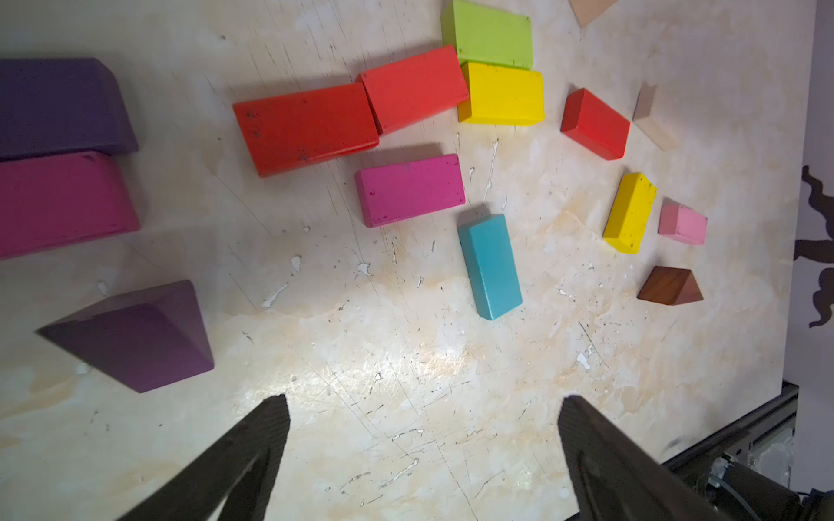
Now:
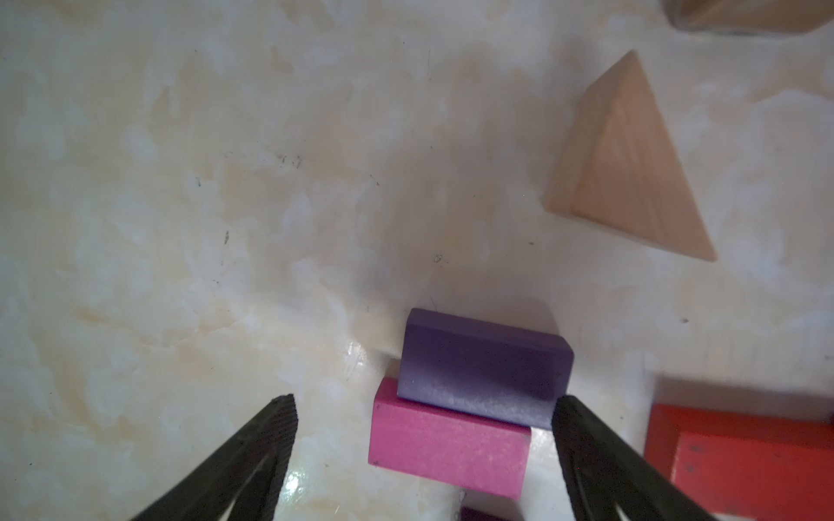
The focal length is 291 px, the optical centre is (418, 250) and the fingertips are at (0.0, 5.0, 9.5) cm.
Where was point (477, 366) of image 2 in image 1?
out of view
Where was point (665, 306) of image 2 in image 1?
[200, 27]
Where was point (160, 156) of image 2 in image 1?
out of view
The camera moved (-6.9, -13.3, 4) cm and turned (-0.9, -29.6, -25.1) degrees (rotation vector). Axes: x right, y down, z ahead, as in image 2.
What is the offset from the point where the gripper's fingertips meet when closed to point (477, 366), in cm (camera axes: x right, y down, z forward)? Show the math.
In image 1: out of view, so can't triangulate
Estimated depth ≈ 10.7 cm
Right of the camera ≈ 2.1 cm
Down from the camera ≈ 4.0 cm
From the fingertips = (right, down, depth) - fingertips = (2.1, 4.0, 10.7) - (0.0, 5.0, 9.5) = (2.1, -1.0, 1.2) cm
Between the fingers? no
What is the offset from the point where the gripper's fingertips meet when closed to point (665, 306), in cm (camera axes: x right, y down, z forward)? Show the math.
In image 1: (200, 27)
Lens distortion: small
Without the rotation = (200, 27) rotated by (0.9, 29.6, 25.1) degrees = (471, 17)
Parallax in y = 17 - 306 = -289 px
Pixels from centre = 17 - 250 = -233 px
Depth = (focal length · move down - pixels from centre · move ahead) / parallax = (291 · (-13.3) - (-233) · 4) / (-289) = (-3870.3 - (-932)) / (-289) = -2938.3 / (-289) = 10.2 cm
Right of the camera ≈ 8.7 cm
Down from the camera ≈ 1.8 cm
From the fingertips = (right, down, depth) - fingertips = (8.7, 1.8, 10.2) - (0.0, 5.0, 9.5) = (8.7, -3.2, 0.7) cm
Between the fingers? no
